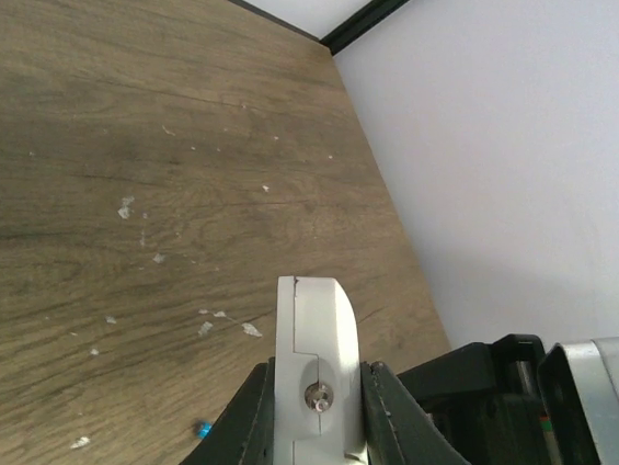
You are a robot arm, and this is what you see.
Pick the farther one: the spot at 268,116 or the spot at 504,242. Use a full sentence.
Comparing how far the spot at 268,116 and the spot at 504,242 are from the camera, the farther is the spot at 504,242.
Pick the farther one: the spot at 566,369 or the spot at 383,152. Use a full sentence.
Comparing how far the spot at 566,369 and the spot at 383,152 are from the camera, the farther is the spot at 383,152.
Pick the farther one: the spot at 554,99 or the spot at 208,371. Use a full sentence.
Comparing how far the spot at 554,99 and the spot at 208,371 are from the camera, the farther is the spot at 554,99.
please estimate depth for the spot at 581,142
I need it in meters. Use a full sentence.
The distance between the camera and the spot at 581,142 comes out to 0.617 meters.
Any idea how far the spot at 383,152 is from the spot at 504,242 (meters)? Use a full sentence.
The direct distance between the spot at 383,152 and the spot at 504,242 works out to 0.262 meters.
